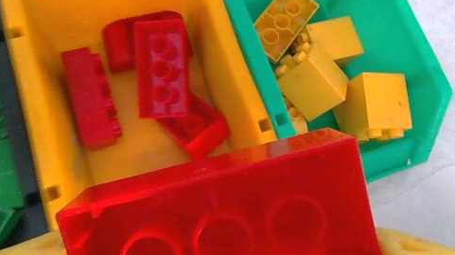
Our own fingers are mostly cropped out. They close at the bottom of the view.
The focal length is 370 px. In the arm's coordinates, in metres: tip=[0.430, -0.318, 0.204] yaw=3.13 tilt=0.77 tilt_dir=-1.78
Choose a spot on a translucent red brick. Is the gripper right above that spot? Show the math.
Translucent red brick: at (224, 245)
Where the gripper would land: (231, 249)
Gap right in the picture: about -0.004 m
Gap up in the picture: about 0.002 m
Picture right, in the arm's axes = (cos(yaw), sin(yaw)) = (cos(3.13), sin(3.13)) = (-1.000, 0.012)
Picture up, in the arm's axes = (-sin(yaw), cos(yaw)) = (-0.012, -1.000)
Move = gap right * picture right + gap up * picture up = -0.004 * (-1.000, 0.012) + 0.002 * (-0.012, -1.000) = (0.004, -0.002) m
Goal = tip + move = (0.430, -0.318) + (0.004, -0.002) = (0.434, -0.320) m
Length of the move = sqrt(0.004^2 + (-0.002)^2) = 0.004 m
Lined up (within 0.02 m)? 0.004 < 0.02, so yes
